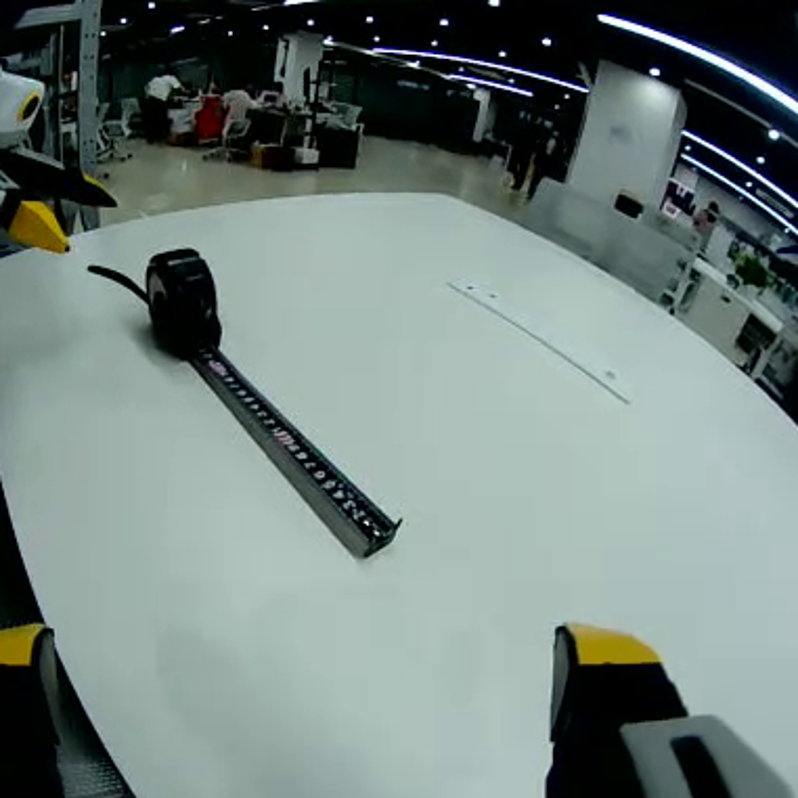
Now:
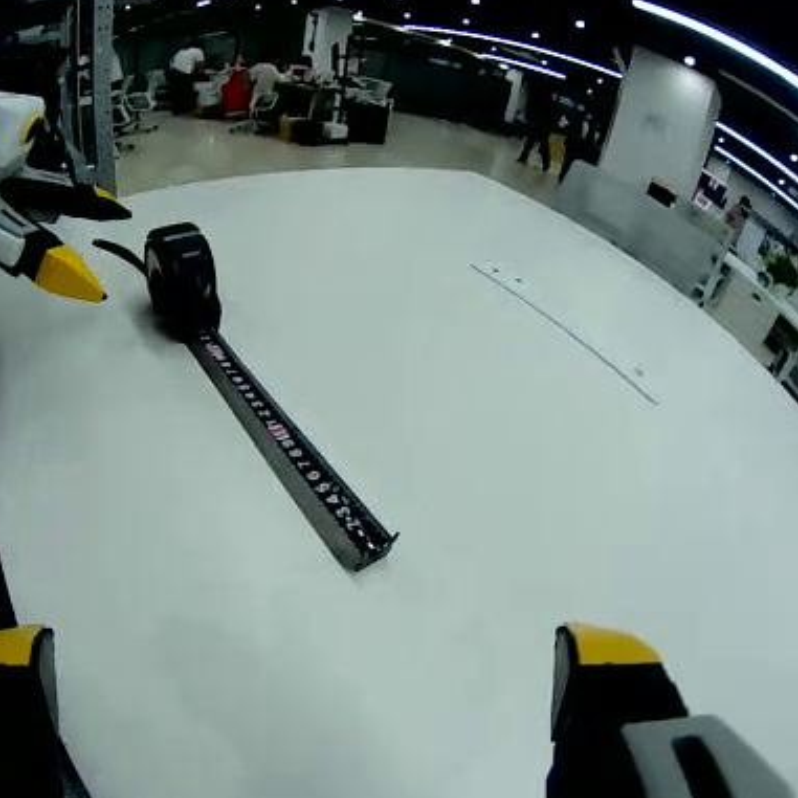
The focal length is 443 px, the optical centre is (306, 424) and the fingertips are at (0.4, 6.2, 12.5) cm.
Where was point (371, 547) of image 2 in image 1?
[376, 535]
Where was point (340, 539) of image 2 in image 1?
[348, 530]
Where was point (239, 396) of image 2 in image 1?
[244, 408]
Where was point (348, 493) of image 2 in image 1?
[353, 489]
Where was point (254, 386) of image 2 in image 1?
[257, 398]
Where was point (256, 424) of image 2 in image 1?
[262, 432]
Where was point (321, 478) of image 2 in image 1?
[327, 477]
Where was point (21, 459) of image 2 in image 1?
[35, 464]
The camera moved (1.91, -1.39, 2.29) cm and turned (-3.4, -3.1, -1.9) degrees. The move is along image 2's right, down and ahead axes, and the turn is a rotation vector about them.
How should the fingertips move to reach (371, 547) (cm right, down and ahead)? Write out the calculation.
Same point in image 1: (376, 535)
Lens distortion: small
Without the rotation = (376, 535) rotated by (3.4, 3.1, 1.9) degrees = (396, 511)
Shift in y = 511 - 547 = -36 px
Pixels from centre = 511 - 424 = 87 px
Depth = (focal length × move down - pixels from centre × move ahead) / shift = (443 × (-1.39) - 87 × 2.29) / (-36) = (-615.77 - 199.23) / (-36) = -815 / (-36) = 22.6 cm
Right of the camera ≈ 3.4 cm
Down from the camera ≈ 6.5 cm
From the fingertips = (right, down, depth) - fingertips = (3.4, 6.5, 22.6) - (0.4, 6.2, 12.5) = (3.0, 0.3, 10.1) cm
Would closing now pinch that exact spot? no
